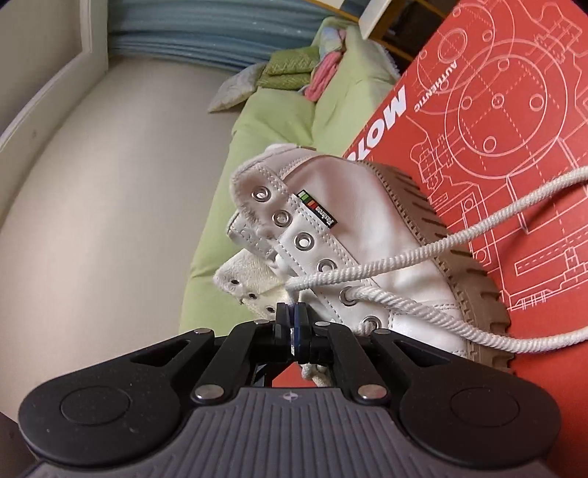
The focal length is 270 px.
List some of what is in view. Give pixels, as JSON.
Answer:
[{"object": "white lace", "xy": [451, 241]}]

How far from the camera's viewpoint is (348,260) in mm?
124

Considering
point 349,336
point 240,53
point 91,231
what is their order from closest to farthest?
point 349,336 < point 91,231 < point 240,53

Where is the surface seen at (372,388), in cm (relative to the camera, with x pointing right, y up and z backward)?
(1.8, -3.1, -5.4)

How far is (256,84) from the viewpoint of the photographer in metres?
1.67

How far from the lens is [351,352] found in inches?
2.92

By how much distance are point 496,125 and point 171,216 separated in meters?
1.58

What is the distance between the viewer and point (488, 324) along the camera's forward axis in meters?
0.10

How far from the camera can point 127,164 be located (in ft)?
4.88

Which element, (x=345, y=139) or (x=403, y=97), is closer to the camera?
(x=403, y=97)

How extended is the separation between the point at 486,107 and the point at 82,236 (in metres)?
1.74

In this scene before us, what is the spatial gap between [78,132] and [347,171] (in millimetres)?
2218

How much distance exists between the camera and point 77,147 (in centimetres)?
139.2

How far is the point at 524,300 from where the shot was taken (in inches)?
3.97

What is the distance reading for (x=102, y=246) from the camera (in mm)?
1267

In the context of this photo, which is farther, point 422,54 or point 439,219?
point 422,54

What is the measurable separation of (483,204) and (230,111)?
217.3cm

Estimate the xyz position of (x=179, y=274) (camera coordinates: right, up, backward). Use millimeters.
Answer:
(-604, -130, -1368)
